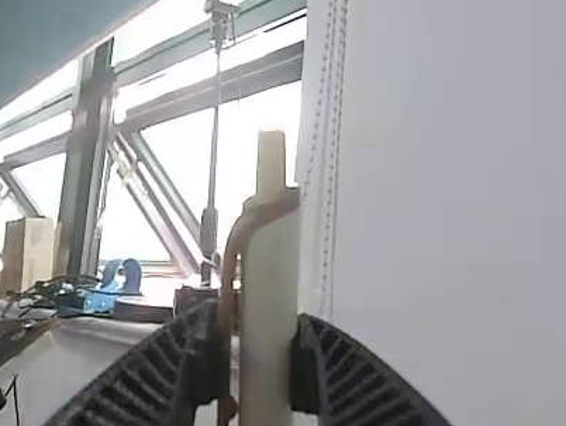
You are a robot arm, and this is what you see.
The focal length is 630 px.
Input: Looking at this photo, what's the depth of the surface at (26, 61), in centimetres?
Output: 158.5 cm
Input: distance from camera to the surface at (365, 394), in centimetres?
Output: 10.0 cm
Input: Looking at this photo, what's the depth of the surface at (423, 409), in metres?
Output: 0.095 m
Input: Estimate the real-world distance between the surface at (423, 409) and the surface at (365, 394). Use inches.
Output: 0.4 in
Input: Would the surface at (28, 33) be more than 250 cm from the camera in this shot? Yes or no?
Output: no
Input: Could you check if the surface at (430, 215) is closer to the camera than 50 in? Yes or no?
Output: yes
